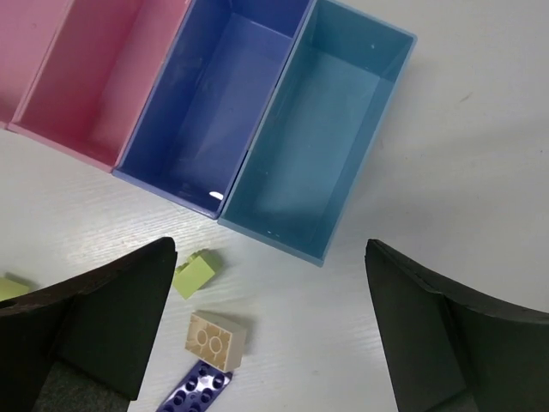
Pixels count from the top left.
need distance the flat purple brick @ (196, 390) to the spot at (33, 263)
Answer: 17.8 cm
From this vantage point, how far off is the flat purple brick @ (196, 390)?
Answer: 27.9 cm
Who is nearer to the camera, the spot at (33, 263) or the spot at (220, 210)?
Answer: The spot at (220, 210)
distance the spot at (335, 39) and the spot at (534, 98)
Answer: 18.9 cm
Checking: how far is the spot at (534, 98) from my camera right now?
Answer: 29.7 cm
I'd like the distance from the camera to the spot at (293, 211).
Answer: 28.9 cm
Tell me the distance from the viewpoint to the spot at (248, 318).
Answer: 29.0 cm
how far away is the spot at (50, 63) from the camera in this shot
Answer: 22.3 cm
